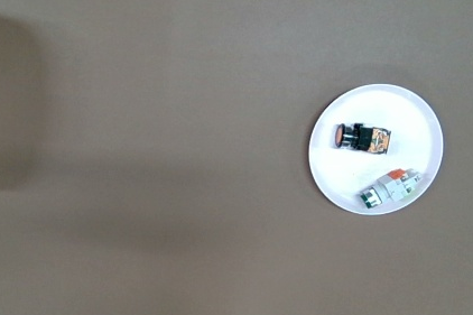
- Determine the physical width of the white plate located at (343, 172).
- about 18.4 cm
- How far back from the lens is the white plate located at (343, 172)?
- about 63.0 cm
